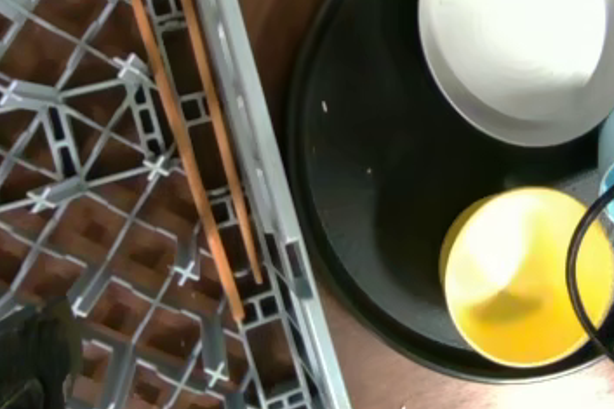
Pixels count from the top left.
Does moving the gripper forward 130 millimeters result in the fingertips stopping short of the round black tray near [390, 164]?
yes
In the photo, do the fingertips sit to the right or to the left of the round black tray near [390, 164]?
left
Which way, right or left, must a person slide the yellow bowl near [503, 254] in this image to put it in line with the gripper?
left
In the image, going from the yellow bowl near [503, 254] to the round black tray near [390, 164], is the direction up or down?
up
